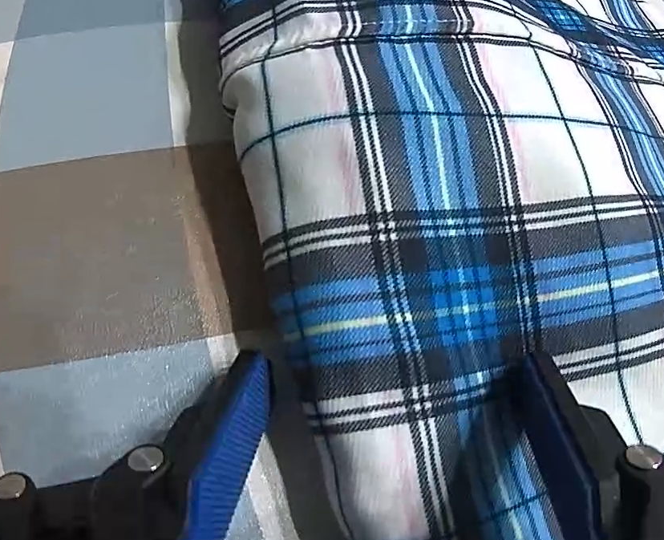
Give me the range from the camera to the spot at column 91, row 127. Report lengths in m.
0.143 m.

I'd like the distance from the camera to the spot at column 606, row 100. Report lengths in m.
0.148 m.

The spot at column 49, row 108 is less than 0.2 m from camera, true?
Yes.

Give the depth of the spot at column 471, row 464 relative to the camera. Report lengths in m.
0.102 m.

